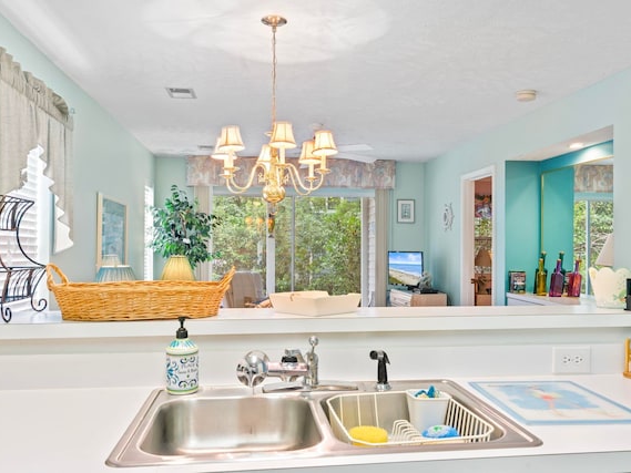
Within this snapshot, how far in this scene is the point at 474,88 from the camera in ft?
13.6

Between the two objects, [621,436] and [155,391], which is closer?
[621,436]

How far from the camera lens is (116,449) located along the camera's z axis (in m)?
1.19

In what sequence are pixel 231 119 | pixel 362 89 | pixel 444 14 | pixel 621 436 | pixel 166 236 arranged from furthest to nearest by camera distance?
pixel 166 236, pixel 231 119, pixel 362 89, pixel 444 14, pixel 621 436

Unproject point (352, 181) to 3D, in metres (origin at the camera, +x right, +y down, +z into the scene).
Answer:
(0.49, -0.75, 7.77)

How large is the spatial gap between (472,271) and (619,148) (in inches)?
113

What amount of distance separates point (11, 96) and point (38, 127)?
330mm

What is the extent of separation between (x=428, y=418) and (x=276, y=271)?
6.41 m

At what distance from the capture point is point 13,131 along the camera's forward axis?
282 centimetres

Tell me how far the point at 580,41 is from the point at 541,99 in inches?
50.3

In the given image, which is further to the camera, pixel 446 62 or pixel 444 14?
pixel 446 62

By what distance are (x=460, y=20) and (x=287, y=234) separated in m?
5.31

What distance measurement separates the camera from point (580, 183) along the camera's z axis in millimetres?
4838

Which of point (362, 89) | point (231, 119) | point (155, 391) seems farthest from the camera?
point (231, 119)

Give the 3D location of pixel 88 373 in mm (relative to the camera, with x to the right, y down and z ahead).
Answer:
(-658, 398, 1692)

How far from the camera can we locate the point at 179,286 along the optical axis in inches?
70.5

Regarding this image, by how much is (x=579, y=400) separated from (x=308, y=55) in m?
2.59

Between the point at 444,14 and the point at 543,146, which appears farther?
the point at 543,146

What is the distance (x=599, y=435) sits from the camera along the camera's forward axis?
49.7 inches

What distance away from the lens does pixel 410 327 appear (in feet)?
5.77

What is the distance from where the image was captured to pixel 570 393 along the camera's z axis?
5.28ft

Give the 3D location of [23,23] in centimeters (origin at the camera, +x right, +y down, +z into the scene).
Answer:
(-151, -111, 304)

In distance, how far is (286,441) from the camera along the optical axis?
1562 mm
